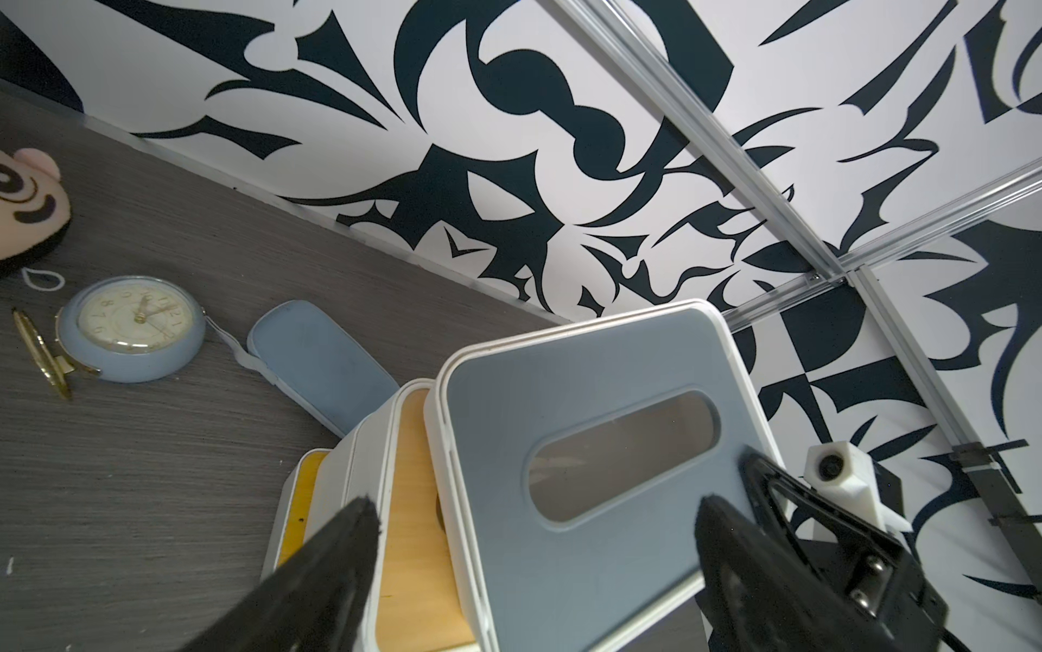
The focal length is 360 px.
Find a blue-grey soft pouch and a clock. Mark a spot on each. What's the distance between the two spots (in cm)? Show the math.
Blue-grey soft pouch: at (309, 358), depth ≈ 39.4 cm
Clock: at (132, 324), depth ≈ 30.8 cm
Gap across the image ≈ 10.5 cm
Depth gap = 39.4 − 30.8 = 8.6 cm
Total distance = √(gap across the image² + depth gap²) = √(10.5² + 8.6²) = 13.6 cm
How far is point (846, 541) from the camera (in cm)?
18.8
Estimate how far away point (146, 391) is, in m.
0.333
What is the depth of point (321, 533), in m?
0.081
